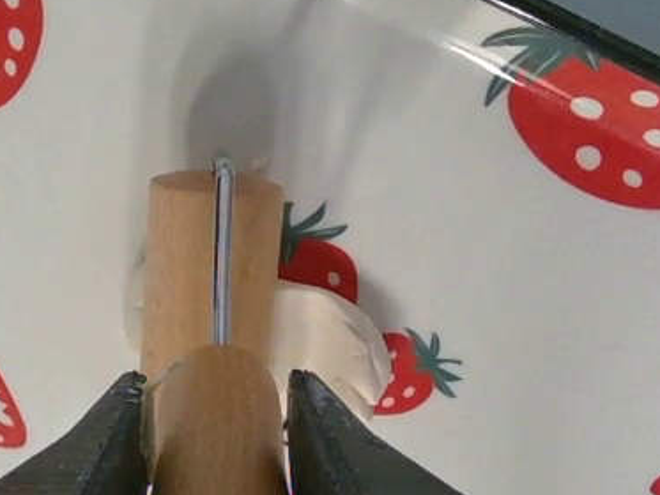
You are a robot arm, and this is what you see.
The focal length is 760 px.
Along the camera's viewing axis, point <395, 389> is 10.7 inches out.
Point <388, 168> has a depth from the camera of 9.6 inches.
The camera sees point <614, 481> at a depth of 11.1 inches.
Point <303, 214> has a depth from the camera of 9.8 inches.
Going straight from point <388, 168> to point <308, 354> covers 2.6 inches.
The camera sees point <430, 292> at a depth of 10.1 inches.
As the crow flies, point <475, 39> to point <614, 481> is 6.4 inches.
The depth of point <475, 39> is 9.0 inches.
